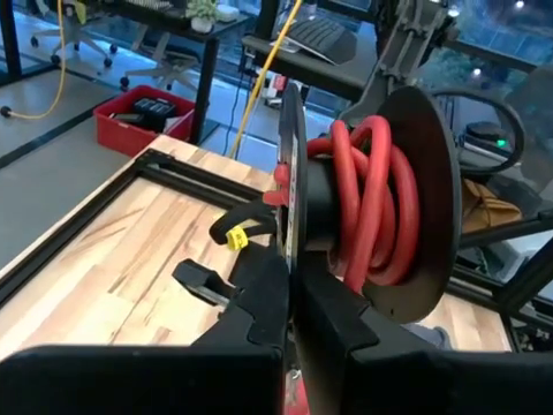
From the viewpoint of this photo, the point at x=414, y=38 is 0.395 meters away.
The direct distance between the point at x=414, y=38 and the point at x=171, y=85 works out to 2.777 meters.
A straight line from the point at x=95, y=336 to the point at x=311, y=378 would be 0.449 meters long.
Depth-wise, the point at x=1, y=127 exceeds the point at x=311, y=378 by 1.960 meters.
